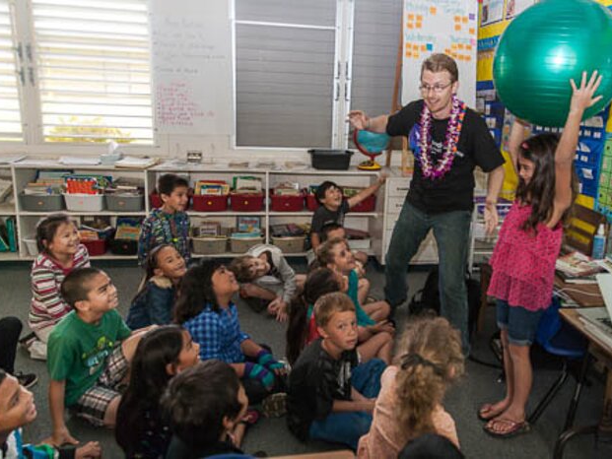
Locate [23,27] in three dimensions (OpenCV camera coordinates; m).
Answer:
(-2.14, -1.53, 4.11)

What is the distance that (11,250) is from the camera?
4.18 metres

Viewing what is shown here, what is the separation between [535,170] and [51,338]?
1.93 meters

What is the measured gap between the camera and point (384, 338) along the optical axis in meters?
2.59

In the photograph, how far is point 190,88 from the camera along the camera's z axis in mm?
4239

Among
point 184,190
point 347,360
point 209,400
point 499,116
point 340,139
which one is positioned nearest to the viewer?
point 209,400

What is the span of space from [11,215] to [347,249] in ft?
8.98

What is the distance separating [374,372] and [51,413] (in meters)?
1.27

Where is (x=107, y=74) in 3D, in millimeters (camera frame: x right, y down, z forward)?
(-1559, -1223, 4272)

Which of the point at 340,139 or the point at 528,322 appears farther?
the point at 340,139

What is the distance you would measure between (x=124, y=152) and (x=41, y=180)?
2.15ft

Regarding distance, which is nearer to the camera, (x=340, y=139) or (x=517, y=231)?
(x=517, y=231)

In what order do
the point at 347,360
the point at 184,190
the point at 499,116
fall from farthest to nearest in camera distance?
the point at 499,116
the point at 184,190
the point at 347,360

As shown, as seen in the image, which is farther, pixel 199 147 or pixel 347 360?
pixel 199 147

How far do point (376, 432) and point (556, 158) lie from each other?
44.6 inches

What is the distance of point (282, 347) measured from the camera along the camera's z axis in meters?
3.01

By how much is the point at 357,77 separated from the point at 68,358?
3.29m

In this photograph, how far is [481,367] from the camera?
2.79m

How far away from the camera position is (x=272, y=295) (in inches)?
138

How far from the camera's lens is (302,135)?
4580 millimetres

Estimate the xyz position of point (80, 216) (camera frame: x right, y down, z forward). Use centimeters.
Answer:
(-181, -11, 435)

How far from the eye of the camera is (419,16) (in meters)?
3.92

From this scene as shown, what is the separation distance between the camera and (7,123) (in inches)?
169
